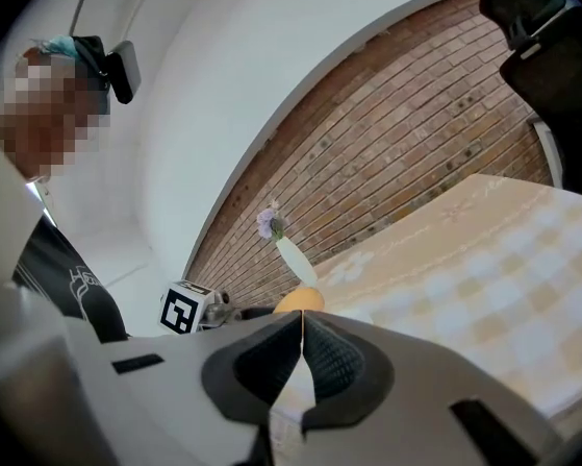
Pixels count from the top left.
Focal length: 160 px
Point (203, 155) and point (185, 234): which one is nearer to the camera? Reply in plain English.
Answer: Going with point (203, 155).
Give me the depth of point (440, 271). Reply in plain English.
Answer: Close to 20.1 centimeters.
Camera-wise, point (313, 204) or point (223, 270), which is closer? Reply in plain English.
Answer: point (313, 204)
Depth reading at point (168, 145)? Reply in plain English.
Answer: I'd estimate 110.4 centimeters.
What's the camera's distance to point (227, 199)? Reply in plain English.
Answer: The camera is 115.4 centimeters from point (227, 199).
